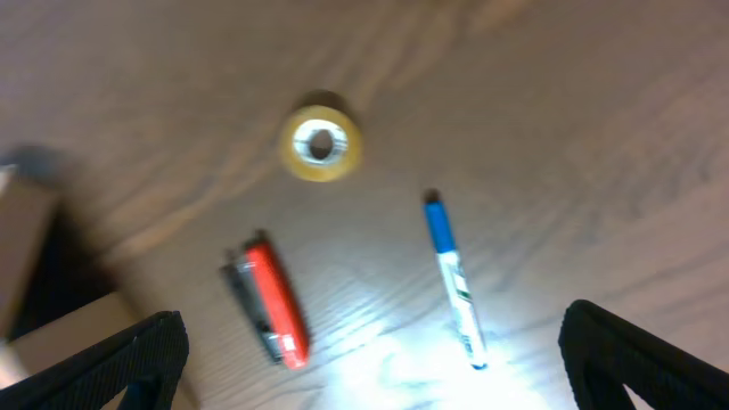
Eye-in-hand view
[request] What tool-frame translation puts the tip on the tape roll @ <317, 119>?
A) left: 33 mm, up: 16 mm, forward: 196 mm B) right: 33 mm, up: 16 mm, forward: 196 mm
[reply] A
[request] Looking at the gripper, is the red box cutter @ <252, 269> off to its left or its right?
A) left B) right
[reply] A
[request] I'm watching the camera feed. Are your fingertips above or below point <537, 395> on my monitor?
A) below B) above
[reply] B
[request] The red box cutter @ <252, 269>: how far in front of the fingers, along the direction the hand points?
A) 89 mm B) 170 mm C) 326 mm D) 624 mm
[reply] B
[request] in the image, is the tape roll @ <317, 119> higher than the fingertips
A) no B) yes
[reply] B
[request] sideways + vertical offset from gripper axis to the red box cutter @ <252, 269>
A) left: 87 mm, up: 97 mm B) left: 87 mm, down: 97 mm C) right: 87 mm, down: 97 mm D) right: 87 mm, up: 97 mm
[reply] B
